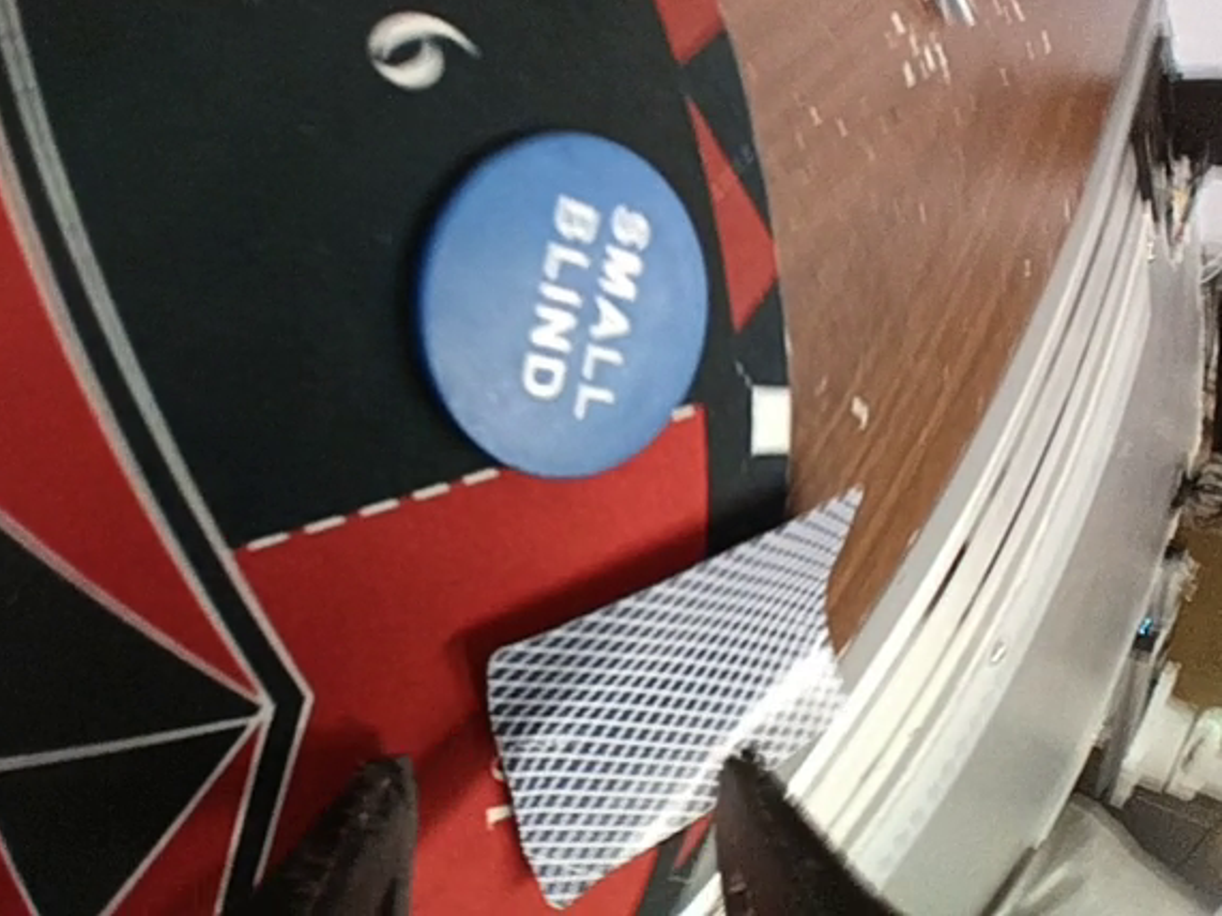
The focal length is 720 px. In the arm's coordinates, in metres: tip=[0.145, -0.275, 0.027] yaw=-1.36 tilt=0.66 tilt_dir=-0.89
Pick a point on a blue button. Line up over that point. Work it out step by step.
Blue button: pixel (563, 294)
Going straight down, the gripper lands at: (511, 743)
Offset right in the image ≈ 0.009 m
Offset up in the image ≈ 0.069 m
Image right, in the arm's axes = (cos(yaw), sin(yaw)) = (cos(-1.36), sin(-1.36)) = (0.209, -0.978)
Image up, in the arm's axes = (-sin(yaw), cos(yaw)) = (0.978, 0.209)
Move = offset right × image right + offset up × image up = 0.009 × (0.209, -0.978) + 0.069 × (0.978, 0.209) = (0.069, 0.006) m
New position = tip + move = (0.145, -0.275) + (0.069, 0.006) = (0.214, -0.269) m
Distance to move = √(0.069² + 0.006²) = 0.069 m
Lined up before moving (within 0.02 m)? 0.069 ≥ 0.02, so no
